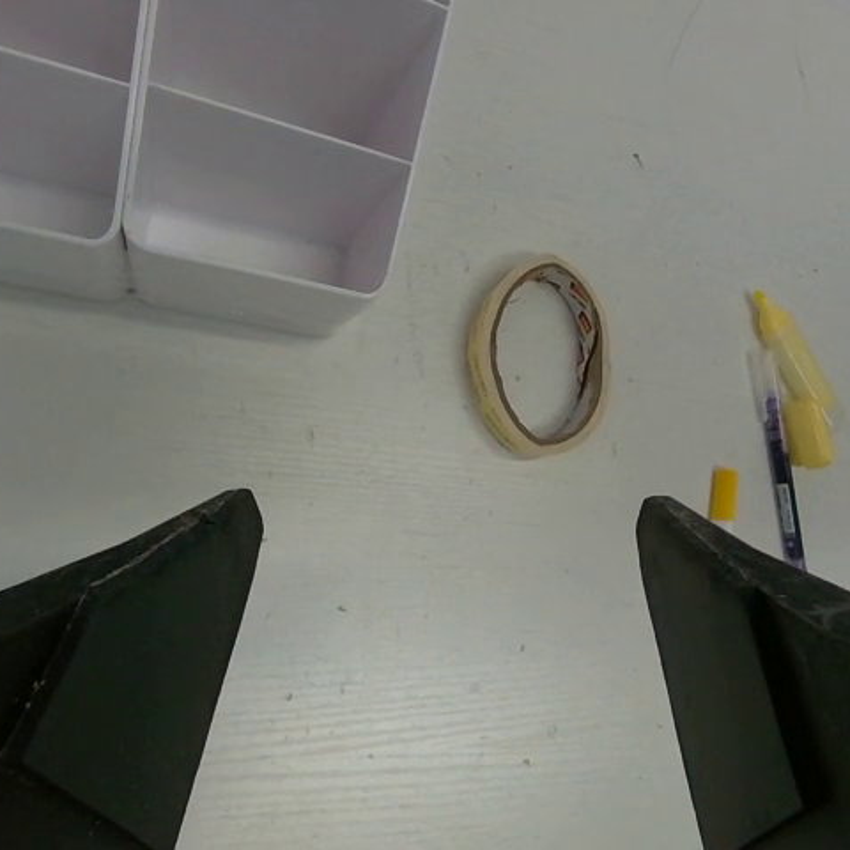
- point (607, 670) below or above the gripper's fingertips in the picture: below
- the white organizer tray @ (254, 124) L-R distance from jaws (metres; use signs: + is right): -0.071
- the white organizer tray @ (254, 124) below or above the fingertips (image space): above
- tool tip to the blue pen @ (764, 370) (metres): 0.348
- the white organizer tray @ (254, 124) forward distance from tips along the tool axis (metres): 0.152
